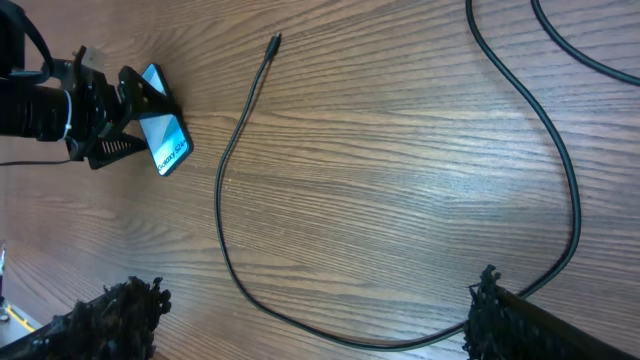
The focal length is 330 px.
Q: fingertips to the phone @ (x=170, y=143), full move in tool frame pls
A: Go 205 mm to the left, 70 mm down and 352 mm forward.
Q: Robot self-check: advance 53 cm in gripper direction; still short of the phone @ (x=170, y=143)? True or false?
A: False.
